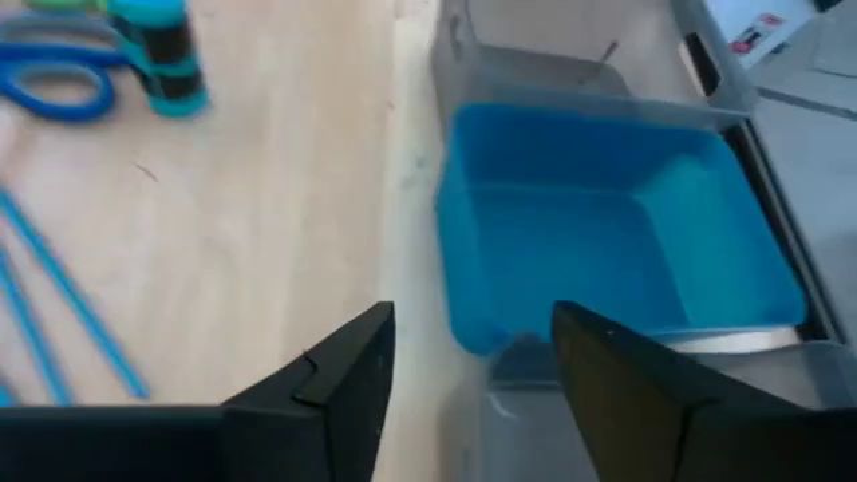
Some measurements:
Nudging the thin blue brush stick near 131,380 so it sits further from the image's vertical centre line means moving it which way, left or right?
Left
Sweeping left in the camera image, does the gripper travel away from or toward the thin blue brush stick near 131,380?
Toward
